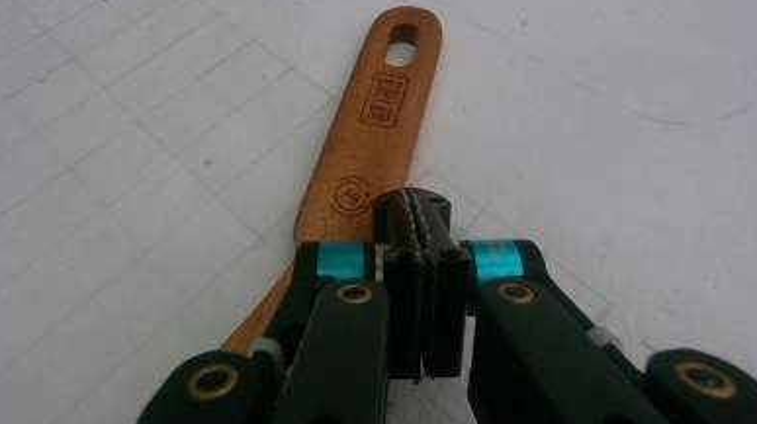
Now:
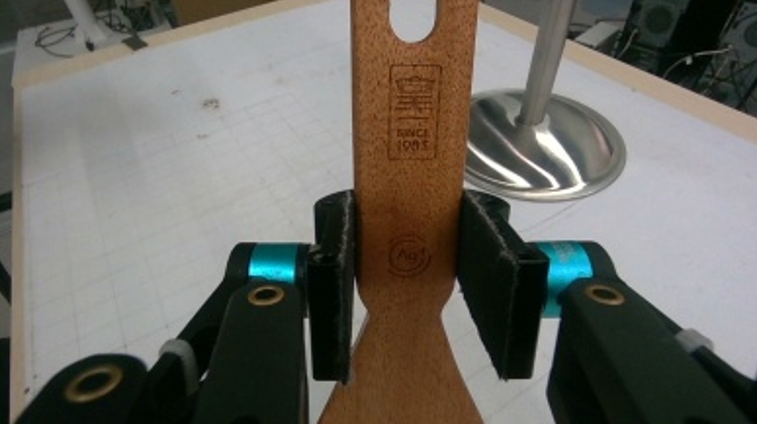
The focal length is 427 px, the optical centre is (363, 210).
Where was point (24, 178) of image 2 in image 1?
out of view
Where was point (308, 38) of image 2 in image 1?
out of view
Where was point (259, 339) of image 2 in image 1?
on the gripper
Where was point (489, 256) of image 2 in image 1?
on the gripper
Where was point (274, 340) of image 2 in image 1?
on the gripper
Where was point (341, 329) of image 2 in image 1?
on the gripper
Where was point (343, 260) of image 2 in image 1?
on the gripper
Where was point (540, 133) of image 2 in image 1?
out of view
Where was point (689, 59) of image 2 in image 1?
out of view
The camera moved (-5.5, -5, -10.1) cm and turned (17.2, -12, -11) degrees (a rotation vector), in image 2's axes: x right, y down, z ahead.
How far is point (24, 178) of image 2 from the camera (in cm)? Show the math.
Match in image 1: out of view, so can't triangulate
Depth by eye ≈ 35.5 cm
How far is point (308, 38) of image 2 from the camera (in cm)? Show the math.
Match in image 1: out of view, so can't triangulate
Depth by eye ≈ 51.4 cm
